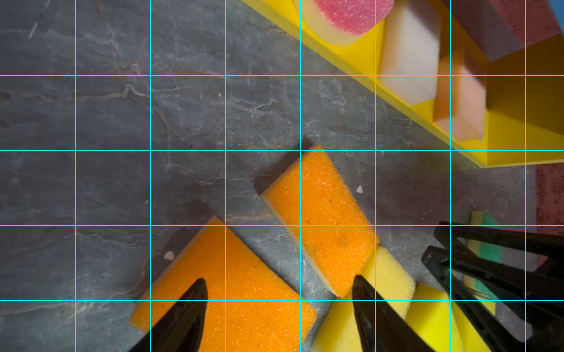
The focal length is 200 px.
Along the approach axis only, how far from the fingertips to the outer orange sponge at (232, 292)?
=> 2.7 cm.
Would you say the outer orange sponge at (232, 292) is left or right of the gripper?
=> Left.
